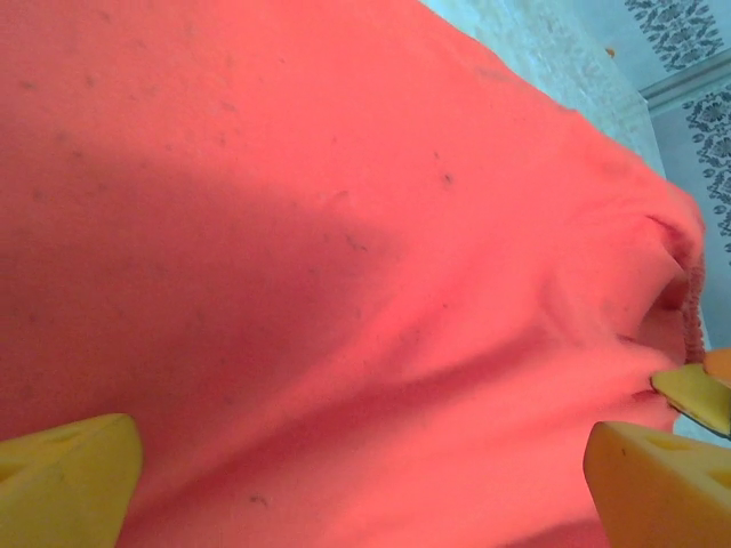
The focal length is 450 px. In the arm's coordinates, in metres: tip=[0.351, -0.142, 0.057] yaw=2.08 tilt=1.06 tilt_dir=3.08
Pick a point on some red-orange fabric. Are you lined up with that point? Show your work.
Red-orange fabric: at (363, 279)
Spot straight below the gripper: (255, 443)
Gap right in the picture ≈ 0.037 m
Gap up in the picture ≈ 0.055 m
Picture right, in the arm's axes = (cos(yaw), sin(yaw)) = (cos(2.08), sin(2.08)) = (-0.487, 0.873)
Picture up, in the arm's axes = (-sin(yaw), cos(yaw)) = (-0.873, -0.487)
Move = gap right * picture right + gap up * picture up = 0.037 * (-0.487, 0.873) + 0.055 * (-0.873, -0.487) = (-0.066, 0.006) m
New position = tip + move = (0.351, -0.142) + (-0.066, 0.006) = (0.285, -0.136) m
Distance to move = sqrt((-0.066)^2 + 0.006^2) = 0.066 m
Lined up (within 0.02 m)? 0.066 >= 0.02, so no
